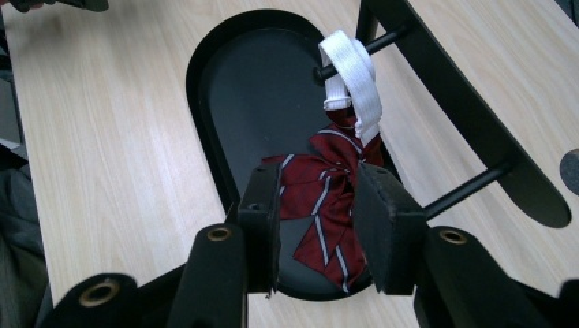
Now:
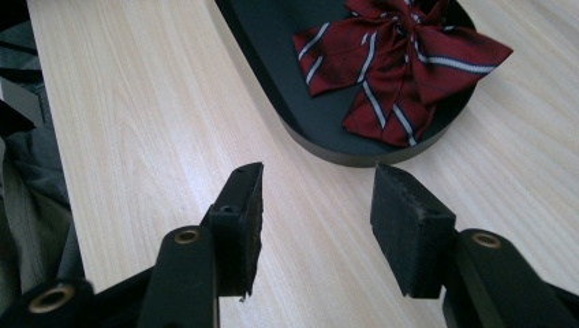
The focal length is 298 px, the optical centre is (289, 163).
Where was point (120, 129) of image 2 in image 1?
[101, 223]
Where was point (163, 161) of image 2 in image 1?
[138, 262]
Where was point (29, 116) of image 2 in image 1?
[1, 104]
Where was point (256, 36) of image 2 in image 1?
[229, 149]
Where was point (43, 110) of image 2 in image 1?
[16, 96]
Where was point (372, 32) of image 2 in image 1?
[328, 174]
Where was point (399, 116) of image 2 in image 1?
[339, 258]
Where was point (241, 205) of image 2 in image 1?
on the gripper
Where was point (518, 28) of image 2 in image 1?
[447, 182]
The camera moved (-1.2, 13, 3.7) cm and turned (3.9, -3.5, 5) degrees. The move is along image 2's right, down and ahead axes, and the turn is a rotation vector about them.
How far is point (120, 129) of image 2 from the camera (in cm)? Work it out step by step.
Same point in image 1: (101, 223)
Lens distortion: small
Corrected for the turn = (101, 223) rotated by (-3.9, 3.5, -5) degrees = (129, 257)
Shift in y = 257 - 129 = 128 px
Pixels from centre = 257 - 163 = 94 px
Depth = (focal length * move down - pixels from centre * move ahead) / shift = (298 * 13 - 94 * 3.7) / 128 = (3874 - 347.8) / 128 = 3526.2 / 128 = 27.5 cm
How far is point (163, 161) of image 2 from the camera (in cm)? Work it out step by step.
Same point in image 1: (138, 262)
Lens distortion: small
Corrected for the turn = (138, 262) rotated by (-3.9, 3.5, -5) degrees = (167, 294)
Shift in y = 294 - 161 = 133 px
Pixels from centre = 294 - 163 = 131 px
Depth = (focal length * move down - pixels from centre * move ahead) / shift = (298 * 13 - 131 * 3.7) / 133 = (3874 - 484.7) / 133 = 3389.3 / 133 = 25.5 cm
